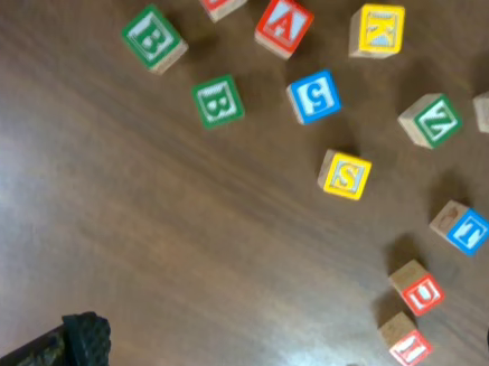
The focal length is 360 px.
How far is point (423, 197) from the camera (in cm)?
31.9
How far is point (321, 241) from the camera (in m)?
0.321
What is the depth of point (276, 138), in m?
0.296
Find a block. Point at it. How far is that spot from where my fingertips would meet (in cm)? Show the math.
Where the fingertips would meet: at (284, 330), depth: about 9.5 cm
Block: at (151, 38), depth: about 24.4 cm
Forward = object depth - fingertip depth = 24.4 - 9.5 = 14.9 cm
Right of the fingertips: about -9.1 cm
Down from the fingertips: about -14.4 cm
Distance = sqrt(forward^2 + right^2 + down^2) = sqrt(14.9^2 + (-9.1)^2 + (-14.4)^2) = 22.6 cm
